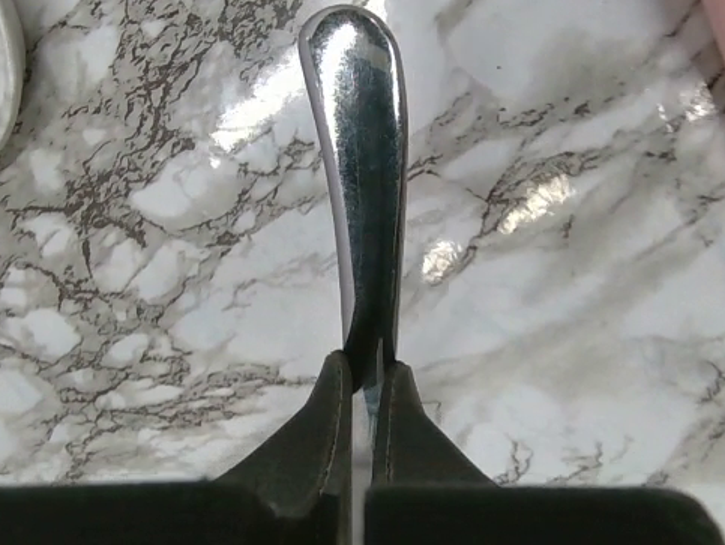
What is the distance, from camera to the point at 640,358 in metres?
0.198

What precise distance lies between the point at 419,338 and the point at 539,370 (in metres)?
0.045

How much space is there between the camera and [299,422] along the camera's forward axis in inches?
3.96

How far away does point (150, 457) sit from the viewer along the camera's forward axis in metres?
0.263

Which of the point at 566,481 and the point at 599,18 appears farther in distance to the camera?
the point at 566,481

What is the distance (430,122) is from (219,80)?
6.4 centimetres

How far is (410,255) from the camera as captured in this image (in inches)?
7.71

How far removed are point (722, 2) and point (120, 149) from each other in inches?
6.82

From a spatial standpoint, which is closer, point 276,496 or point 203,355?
point 276,496

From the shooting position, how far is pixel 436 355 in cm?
21.2

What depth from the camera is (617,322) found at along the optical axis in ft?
0.635

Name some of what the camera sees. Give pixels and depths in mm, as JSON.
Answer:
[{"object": "knife", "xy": [359, 159], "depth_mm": 122}]

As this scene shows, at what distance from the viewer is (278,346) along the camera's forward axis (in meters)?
0.222

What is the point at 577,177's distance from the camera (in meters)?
0.174

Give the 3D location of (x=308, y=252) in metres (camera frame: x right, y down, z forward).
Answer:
(-0.018, -0.006, 0.202)

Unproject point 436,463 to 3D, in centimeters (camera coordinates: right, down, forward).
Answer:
(1.0, 2.7, 8.1)

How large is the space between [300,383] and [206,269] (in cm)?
5.7
